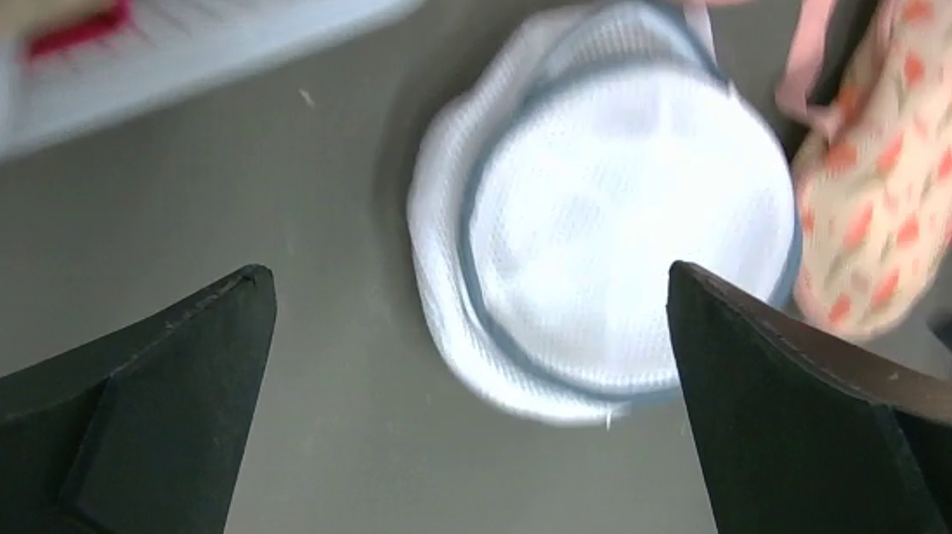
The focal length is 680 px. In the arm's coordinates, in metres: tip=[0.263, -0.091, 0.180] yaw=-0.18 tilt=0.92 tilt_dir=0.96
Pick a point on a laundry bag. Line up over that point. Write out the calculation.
Laundry bag: pixel (602, 158)
Going straight down, the gripper lands at: (289, 218)
Offset right in the picture ≈ 0.125 m
Offset up in the picture ≈ 0.025 m
Picture right, in the arm's axes = (cos(yaw), sin(yaw)) = (cos(-0.18), sin(-0.18)) = (0.984, -0.179)
Picture up, in the arm's axes = (-sin(yaw), cos(yaw)) = (0.179, 0.984)
Move = offset right × picture right + offset up × picture up = 0.125 × (0.984, -0.179) + 0.025 × (0.179, 0.984) = (0.127, 0.002) m
New position = tip + move = (0.263, -0.091) + (0.127, 0.002) = (0.390, -0.089) m
Length of the move = √(0.127² + 0.002²) = 0.127 m
Lined up to begin with (within 0.02 m)? 0.127 ≥ 0.02, so no
